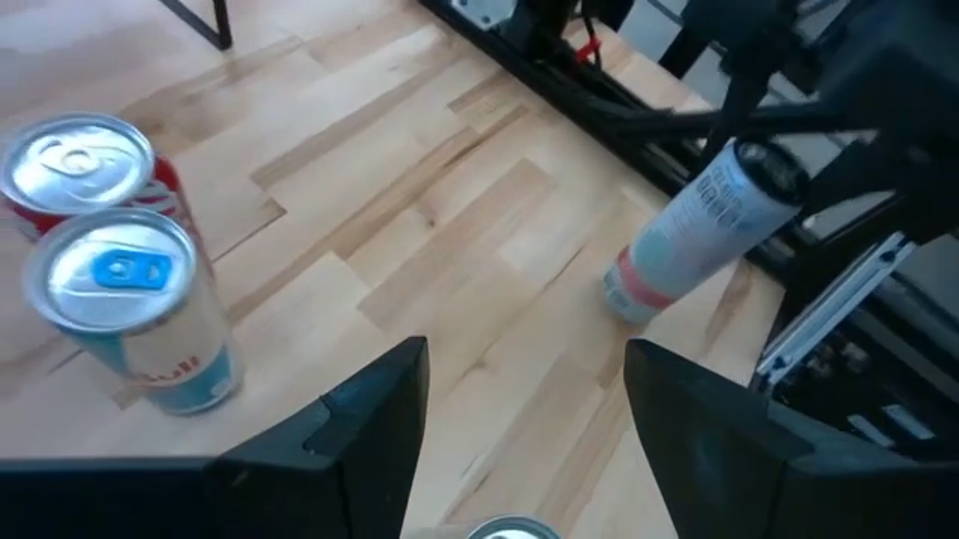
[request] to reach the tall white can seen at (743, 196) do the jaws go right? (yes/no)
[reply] Yes
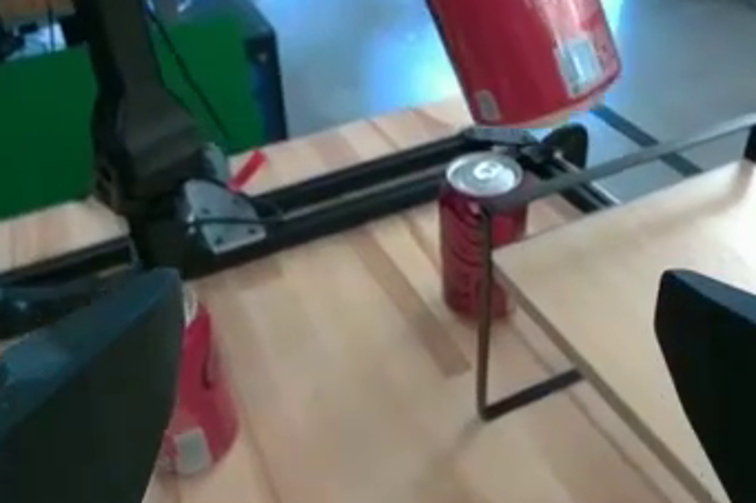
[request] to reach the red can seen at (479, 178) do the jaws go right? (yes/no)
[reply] Yes
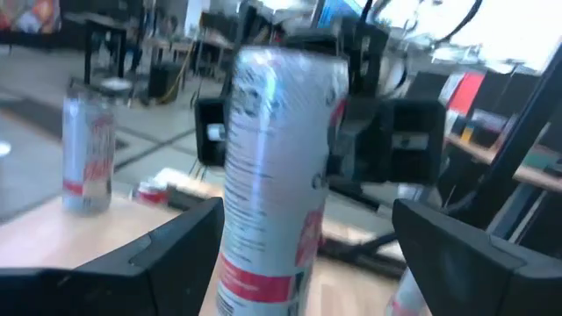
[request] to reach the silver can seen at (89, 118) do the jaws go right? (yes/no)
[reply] No
